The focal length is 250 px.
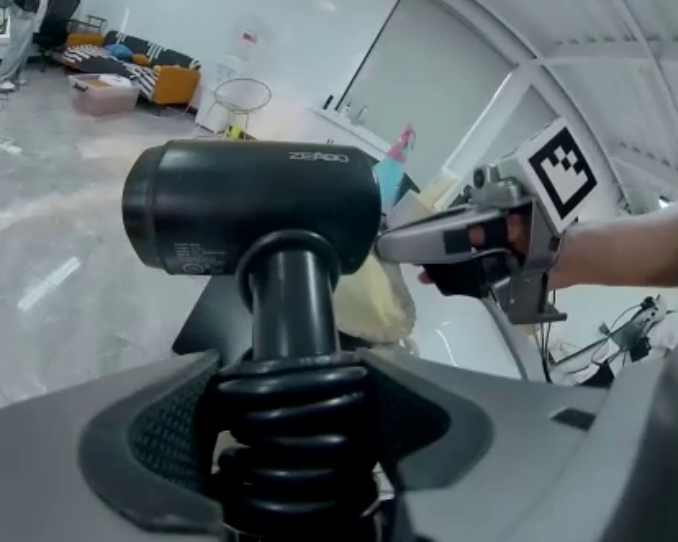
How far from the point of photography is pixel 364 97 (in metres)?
2.347

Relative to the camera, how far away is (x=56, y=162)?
28.97 inches

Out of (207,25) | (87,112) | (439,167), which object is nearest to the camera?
(87,112)

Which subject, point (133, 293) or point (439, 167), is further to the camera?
point (439, 167)

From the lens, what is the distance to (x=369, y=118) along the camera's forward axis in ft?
8.204

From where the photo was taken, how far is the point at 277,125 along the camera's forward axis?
7.791ft

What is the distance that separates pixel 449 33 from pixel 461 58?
29.7 cm

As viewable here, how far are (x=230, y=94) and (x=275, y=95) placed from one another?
503mm

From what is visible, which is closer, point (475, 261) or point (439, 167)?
point (475, 261)

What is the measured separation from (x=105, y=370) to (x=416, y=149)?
3.280 metres

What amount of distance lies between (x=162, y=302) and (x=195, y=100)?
8.578 ft

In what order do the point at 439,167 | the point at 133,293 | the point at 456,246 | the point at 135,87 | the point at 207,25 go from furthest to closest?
the point at 439,167 > the point at 207,25 > the point at 135,87 > the point at 133,293 > the point at 456,246

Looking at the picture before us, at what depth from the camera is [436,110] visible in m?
2.457

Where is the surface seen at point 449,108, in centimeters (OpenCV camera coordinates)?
(135.7, -178.5, 244.6)

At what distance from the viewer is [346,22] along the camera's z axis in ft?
5.750

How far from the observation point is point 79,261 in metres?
0.654

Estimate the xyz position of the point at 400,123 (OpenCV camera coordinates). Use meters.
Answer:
(0.767, -1.646, 2.547)

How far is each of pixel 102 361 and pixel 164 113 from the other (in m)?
2.539

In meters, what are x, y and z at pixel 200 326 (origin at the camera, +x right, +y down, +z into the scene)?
(-0.103, 0.046, 0.169)

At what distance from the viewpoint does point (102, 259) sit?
733 mm

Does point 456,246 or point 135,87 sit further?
point 135,87

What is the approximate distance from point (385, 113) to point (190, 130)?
7.014ft

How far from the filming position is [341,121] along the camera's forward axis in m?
2.050
